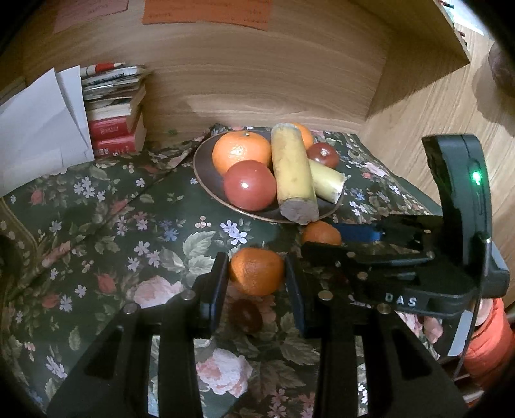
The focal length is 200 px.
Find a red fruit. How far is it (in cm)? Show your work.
Location: (249, 183)
Edges: (223, 185), (276, 185)
Size in the image = 276 - 223 = 53 px
Actual size ≈ 4.5 cm
Distance = focal length · actual size / size in the image = 200 · 4.5 / 53 = 17.0 cm
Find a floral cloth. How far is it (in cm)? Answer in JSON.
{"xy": [104, 234], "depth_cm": 14.9}
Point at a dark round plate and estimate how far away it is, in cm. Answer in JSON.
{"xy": [206, 173], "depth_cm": 21.4}
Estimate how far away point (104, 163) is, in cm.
17.1
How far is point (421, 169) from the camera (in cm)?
31.0
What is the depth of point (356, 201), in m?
0.26
